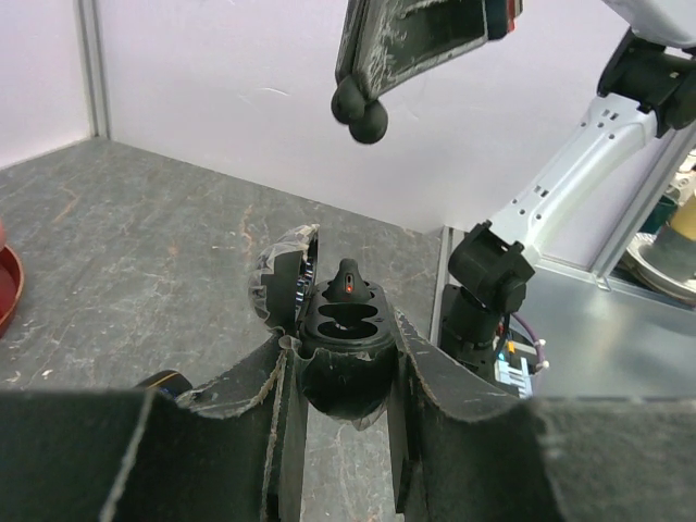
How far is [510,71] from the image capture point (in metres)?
0.666

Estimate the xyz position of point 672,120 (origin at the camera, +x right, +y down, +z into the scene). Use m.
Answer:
(0.320, -0.144, 0.424)

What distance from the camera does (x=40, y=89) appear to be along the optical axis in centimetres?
72.5

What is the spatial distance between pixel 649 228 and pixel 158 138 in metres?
1.015

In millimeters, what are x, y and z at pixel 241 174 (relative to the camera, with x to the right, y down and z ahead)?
(-225, -177, 851)

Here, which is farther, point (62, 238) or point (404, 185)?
point (404, 185)

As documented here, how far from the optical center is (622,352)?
1.992 feet

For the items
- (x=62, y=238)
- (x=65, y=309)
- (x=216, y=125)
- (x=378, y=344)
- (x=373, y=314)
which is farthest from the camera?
(x=216, y=125)

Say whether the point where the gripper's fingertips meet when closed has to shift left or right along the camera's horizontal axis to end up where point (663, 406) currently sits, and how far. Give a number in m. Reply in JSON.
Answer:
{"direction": "right", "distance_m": 0.027}

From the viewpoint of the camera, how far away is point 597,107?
1.483 ft

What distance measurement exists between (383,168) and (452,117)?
14.9 centimetres

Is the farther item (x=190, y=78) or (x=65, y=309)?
(x=190, y=78)

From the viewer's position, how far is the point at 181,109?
0.817 meters

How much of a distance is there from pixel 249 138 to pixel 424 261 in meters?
0.410

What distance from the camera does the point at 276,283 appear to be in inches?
3.79

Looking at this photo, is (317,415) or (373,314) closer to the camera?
(373,314)

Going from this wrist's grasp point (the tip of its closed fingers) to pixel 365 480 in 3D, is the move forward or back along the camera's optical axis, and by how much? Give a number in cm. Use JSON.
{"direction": "forward", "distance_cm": 22.6}

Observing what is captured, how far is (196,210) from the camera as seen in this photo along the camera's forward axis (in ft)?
2.253

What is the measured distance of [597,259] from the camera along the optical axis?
0.777 metres

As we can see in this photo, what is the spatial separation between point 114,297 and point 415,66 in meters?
0.454

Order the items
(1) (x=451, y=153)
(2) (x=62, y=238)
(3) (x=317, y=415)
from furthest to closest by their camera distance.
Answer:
1. (1) (x=451, y=153)
2. (2) (x=62, y=238)
3. (3) (x=317, y=415)

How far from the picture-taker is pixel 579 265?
79.0cm

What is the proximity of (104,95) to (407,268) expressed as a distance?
2.262 ft

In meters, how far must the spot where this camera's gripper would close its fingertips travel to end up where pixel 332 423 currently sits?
0.301

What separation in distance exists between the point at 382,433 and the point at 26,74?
79.1cm

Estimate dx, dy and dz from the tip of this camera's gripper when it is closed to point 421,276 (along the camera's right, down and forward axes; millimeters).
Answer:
(106, 3, 516)

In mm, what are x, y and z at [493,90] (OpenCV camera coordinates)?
(224, -278, 685)
